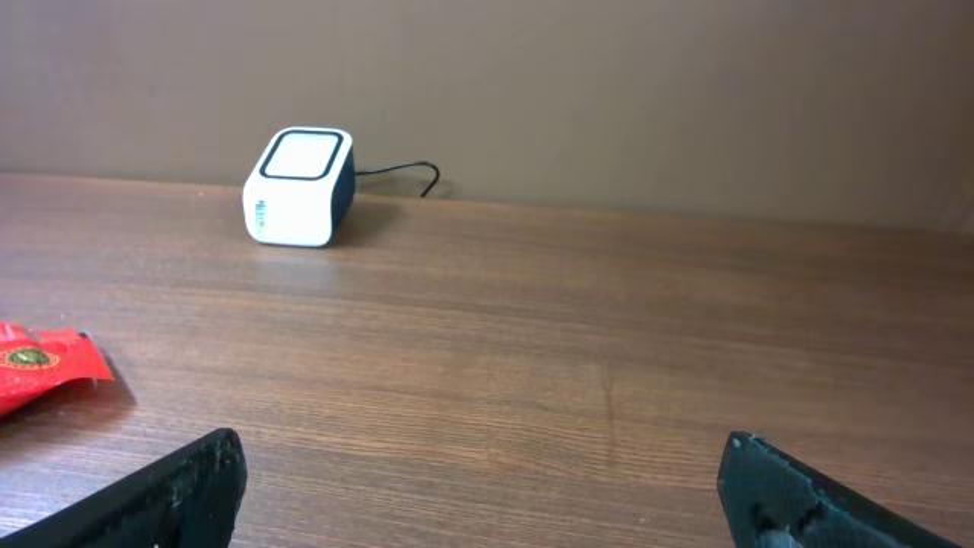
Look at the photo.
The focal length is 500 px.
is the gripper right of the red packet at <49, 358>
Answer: Yep.
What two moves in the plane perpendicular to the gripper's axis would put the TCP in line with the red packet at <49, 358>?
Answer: It's 10.7 in left and 4.1 in down in the gripper's frame.
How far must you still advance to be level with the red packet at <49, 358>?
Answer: 7.2 in from the fingertips.
